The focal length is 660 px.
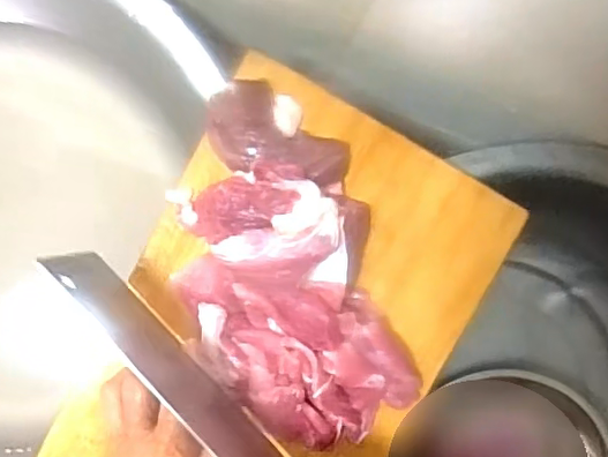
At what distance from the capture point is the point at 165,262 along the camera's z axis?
1.477ft

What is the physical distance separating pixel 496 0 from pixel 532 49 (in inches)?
1.98

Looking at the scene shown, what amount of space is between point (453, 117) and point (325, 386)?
0.256m

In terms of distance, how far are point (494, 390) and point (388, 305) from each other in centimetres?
19.9

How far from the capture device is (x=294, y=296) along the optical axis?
0.432m

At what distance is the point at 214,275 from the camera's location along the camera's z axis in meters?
0.447

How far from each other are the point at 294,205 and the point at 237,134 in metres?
0.063

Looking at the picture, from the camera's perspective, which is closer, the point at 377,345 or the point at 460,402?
the point at 377,345

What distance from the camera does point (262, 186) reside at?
0.427 m

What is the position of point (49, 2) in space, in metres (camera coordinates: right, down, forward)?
(-0.186, -0.160, 0.507)

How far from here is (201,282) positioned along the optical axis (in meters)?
0.446

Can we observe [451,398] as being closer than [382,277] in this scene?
No

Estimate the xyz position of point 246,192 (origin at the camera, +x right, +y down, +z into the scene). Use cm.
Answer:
(-3.8, -2.1, 43.4)

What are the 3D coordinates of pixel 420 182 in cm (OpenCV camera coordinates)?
(8.0, -2.8, 46.4)

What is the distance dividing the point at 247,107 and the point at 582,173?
0.246 m

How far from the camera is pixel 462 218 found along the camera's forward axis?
1.513 feet

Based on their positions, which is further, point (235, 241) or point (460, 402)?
point (460, 402)

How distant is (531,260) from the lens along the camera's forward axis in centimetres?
60.3

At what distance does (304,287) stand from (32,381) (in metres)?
0.293

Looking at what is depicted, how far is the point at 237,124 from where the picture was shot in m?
0.443

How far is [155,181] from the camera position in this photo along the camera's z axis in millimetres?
580
